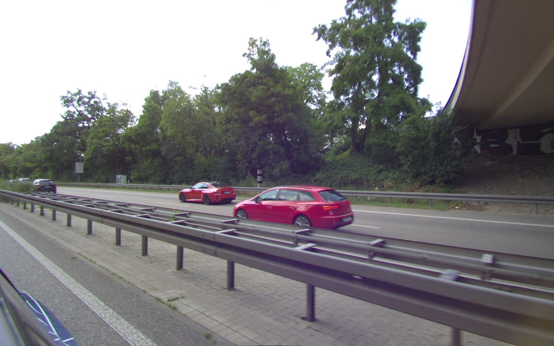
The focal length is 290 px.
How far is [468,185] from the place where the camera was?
17.3 meters

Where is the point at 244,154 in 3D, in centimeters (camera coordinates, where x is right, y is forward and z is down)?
(-357, 3700, -217)

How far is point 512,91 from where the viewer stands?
1274cm

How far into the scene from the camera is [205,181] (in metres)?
31.9

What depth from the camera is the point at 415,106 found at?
1949 cm

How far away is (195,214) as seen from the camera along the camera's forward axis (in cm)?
1394

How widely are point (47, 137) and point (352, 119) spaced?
6317 centimetres

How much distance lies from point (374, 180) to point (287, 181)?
819 centimetres

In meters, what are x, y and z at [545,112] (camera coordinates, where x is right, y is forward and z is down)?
(14.06, 14.86, -2.98)

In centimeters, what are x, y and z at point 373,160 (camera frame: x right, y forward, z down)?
(788, 2244, -91)

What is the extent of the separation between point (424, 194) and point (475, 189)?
2.77m

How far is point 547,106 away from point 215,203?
17.5m

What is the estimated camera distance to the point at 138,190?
3784 centimetres

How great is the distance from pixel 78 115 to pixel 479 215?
245ft

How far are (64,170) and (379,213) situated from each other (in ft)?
261

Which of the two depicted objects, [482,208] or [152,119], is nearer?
[482,208]

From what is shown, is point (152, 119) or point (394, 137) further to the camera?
point (152, 119)

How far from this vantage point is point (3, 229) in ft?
28.2

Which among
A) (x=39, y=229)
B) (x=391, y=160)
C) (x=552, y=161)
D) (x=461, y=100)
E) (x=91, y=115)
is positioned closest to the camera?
(x=39, y=229)

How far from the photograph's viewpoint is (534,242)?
24.6ft

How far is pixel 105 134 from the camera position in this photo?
148ft

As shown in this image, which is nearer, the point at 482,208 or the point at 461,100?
the point at 482,208

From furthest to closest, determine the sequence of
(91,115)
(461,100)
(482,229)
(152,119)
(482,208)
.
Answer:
(91,115), (152,119), (461,100), (482,208), (482,229)
